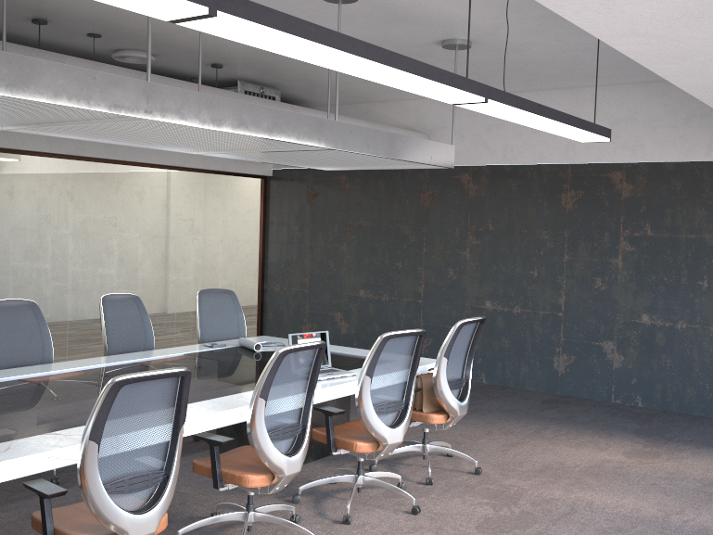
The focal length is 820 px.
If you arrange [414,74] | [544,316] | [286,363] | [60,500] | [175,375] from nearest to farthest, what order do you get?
[175,375], [414,74], [286,363], [60,500], [544,316]

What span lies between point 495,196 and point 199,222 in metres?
3.78

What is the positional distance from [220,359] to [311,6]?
2.67 metres

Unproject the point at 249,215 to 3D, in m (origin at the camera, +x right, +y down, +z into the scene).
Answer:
(-1.46, -0.71, 11.31)

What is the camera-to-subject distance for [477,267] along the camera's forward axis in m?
9.63

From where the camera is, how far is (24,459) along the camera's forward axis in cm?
348

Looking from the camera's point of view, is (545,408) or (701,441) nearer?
(701,441)

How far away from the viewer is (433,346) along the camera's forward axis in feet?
32.8

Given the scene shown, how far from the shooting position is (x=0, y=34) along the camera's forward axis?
7242 millimetres

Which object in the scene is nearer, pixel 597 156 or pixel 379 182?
pixel 597 156

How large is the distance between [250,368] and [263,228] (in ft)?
19.2

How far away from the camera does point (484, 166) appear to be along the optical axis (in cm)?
956

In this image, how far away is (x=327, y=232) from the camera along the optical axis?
429 inches

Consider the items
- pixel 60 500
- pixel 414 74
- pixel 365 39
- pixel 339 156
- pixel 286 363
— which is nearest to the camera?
pixel 414 74

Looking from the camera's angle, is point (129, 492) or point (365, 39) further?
point (365, 39)

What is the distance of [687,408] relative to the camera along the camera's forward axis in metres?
8.29

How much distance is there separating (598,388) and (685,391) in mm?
895

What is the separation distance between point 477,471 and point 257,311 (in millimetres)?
6080

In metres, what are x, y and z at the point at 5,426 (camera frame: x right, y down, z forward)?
(-1.71, 0.77, 3.99)

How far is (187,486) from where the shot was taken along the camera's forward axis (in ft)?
18.0

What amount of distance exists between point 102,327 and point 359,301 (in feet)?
15.3

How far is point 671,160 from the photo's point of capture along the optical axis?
27.3 feet

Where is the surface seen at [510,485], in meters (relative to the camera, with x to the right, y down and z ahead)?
(1.08, 1.53, 5.75)
